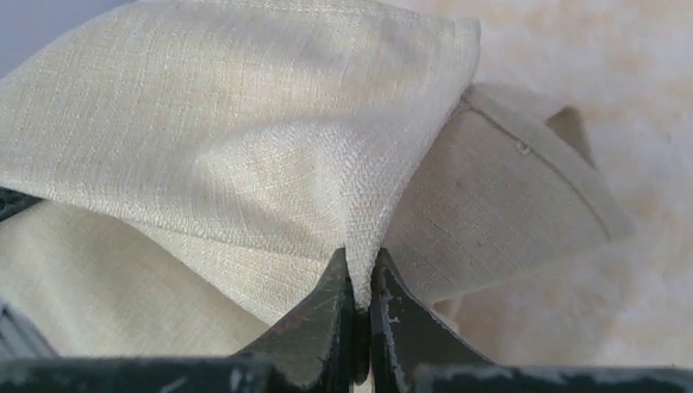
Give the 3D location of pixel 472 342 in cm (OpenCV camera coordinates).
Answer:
(9.3, 10.8, 37.7)

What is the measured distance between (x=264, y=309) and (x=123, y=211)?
5.5 centimetres

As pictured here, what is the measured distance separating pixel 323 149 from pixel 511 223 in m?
0.076

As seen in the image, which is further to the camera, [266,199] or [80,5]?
[80,5]

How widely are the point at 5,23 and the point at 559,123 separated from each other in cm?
64.2

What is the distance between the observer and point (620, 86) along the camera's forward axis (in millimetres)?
354

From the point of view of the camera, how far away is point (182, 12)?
0.682ft

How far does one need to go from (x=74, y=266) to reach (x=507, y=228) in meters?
0.169

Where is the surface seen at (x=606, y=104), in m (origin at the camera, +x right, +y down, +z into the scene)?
(0.188, -0.066, 0.357)

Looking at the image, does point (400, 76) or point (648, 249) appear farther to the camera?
point (648, 249)

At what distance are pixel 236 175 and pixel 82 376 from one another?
0.428ft

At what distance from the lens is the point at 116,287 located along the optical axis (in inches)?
8.39

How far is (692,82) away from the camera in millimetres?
328

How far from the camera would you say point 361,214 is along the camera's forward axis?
0.125 m

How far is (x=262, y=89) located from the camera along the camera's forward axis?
0.186 metres

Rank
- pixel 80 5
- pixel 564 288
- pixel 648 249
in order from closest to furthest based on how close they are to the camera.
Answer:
1. pixel 648 249
2. pixel 564 288
3. pixel 80 5

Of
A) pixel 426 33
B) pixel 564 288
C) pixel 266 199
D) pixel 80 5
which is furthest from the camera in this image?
pixel 80 5

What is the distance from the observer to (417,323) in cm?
9.0

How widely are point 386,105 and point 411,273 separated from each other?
0.057 meters

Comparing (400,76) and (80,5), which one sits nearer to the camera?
(400,76)

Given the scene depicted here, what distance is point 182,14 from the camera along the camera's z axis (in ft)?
0.678

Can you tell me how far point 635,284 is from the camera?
32.4cm

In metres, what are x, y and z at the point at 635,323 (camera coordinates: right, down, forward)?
(0.186, 0.082, 0.319)
